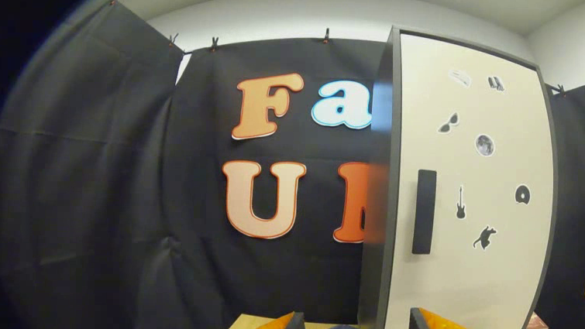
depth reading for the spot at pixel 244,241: 884 mm
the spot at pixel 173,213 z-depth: 885 mm
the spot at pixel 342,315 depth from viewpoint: 751 mm
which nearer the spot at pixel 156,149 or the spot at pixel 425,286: The spot at pixel 425,286
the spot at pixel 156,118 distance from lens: 900 mm
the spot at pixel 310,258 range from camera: 809 mm
